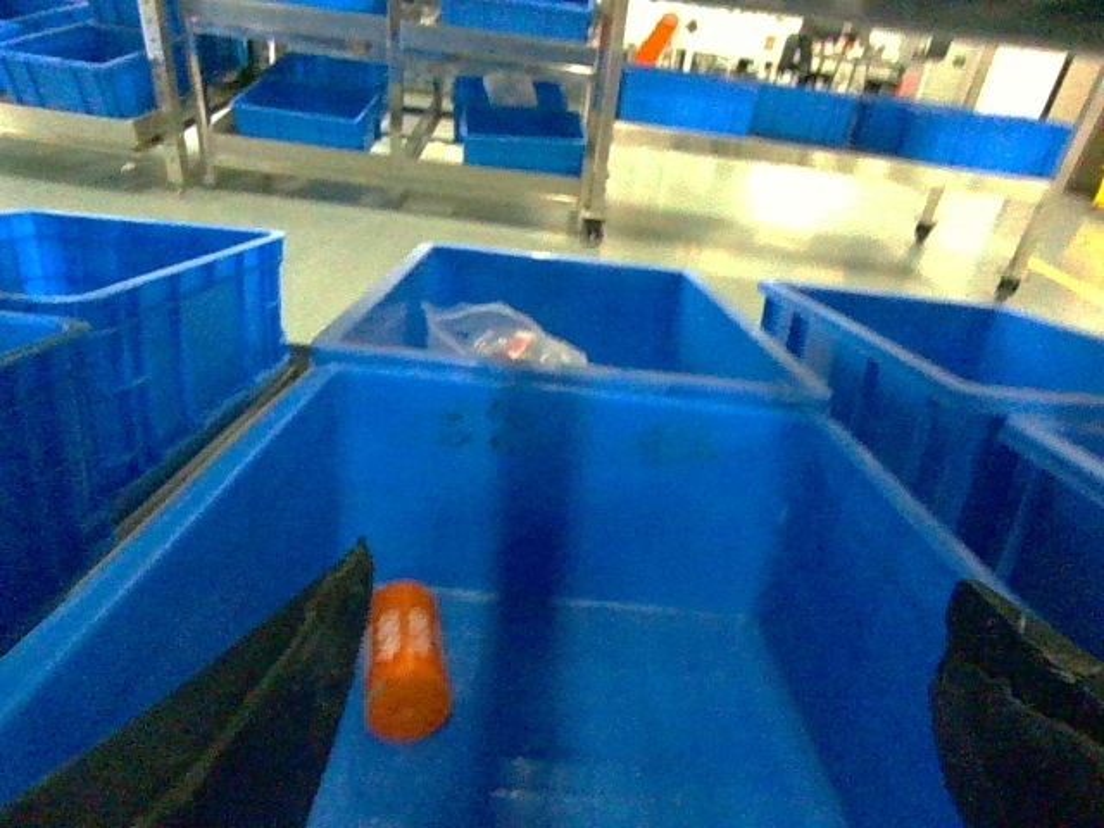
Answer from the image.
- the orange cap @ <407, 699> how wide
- 37 mm.
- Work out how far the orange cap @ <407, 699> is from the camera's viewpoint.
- 358 mm.
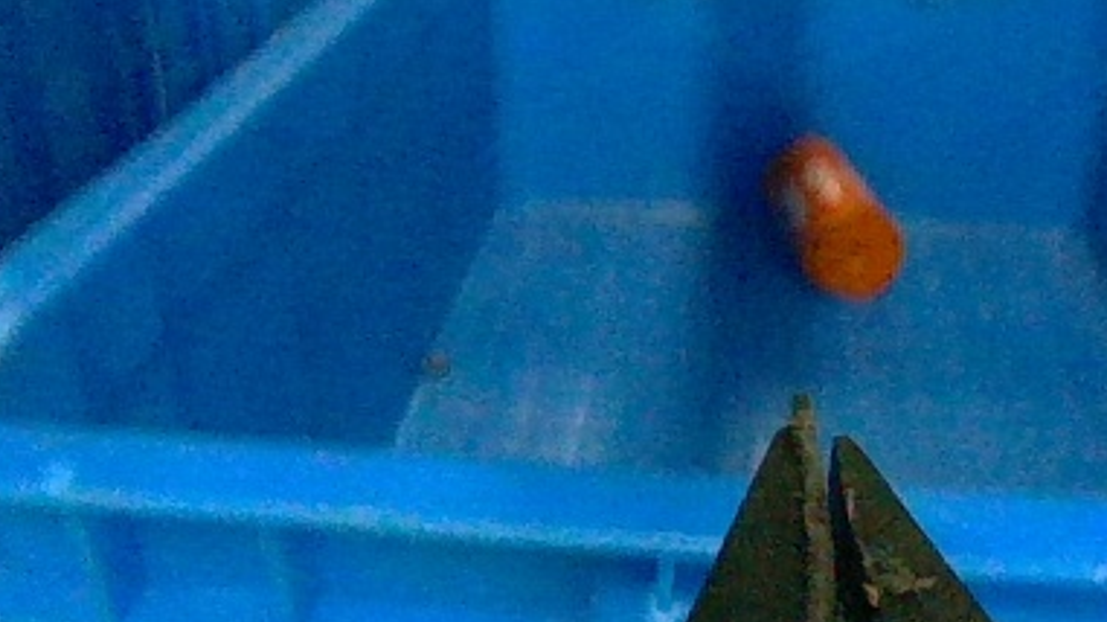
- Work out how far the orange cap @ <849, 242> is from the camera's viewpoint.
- 507 mm.
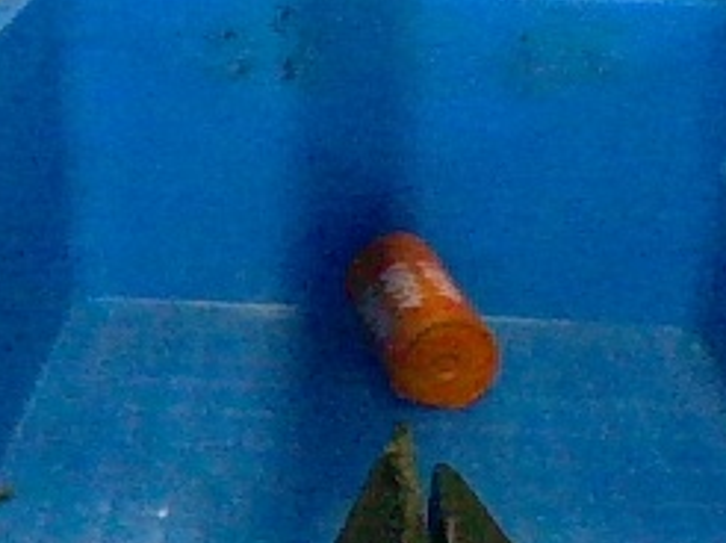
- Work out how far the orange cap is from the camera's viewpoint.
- 470 mm.
